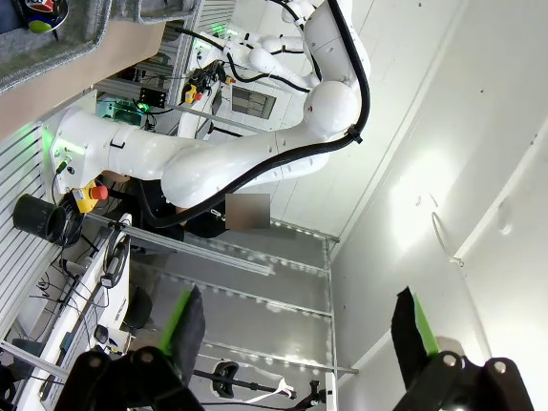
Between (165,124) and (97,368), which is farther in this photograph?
(165,124)

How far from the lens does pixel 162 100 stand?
5.853 feet

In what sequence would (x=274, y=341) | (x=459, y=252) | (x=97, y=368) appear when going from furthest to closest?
(x=274, y=341)
(x=459, y=252)
(x=97, y=368)

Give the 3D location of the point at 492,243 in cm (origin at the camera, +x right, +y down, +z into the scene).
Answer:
(125.4, 21.6, 171.5)

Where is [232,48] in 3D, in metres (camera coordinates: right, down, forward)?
(-0.218, -0.817, 1.667)

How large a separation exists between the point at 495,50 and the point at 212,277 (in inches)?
126.61

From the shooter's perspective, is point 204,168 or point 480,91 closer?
point 204,168

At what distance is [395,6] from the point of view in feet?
8.745

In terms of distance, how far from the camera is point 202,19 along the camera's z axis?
1652 millimetres

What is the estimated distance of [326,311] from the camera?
11.274 feet

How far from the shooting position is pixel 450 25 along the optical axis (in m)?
2.658

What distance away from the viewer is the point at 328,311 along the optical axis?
3453 millimetres

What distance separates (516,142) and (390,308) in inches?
61.49

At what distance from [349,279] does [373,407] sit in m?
1.453

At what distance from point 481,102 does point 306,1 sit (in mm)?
1444

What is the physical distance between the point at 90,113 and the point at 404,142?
3.061 metres

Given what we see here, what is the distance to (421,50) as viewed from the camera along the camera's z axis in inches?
111.72

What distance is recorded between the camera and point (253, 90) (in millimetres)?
2574

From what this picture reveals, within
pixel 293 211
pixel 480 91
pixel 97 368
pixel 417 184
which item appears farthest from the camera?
pixel 293 211

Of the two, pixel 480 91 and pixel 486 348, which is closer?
pixel 486 348

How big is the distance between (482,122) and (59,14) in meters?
2.481

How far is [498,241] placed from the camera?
166.3cm

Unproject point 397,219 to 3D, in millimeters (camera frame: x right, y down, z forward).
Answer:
(1090, 124, 2927)
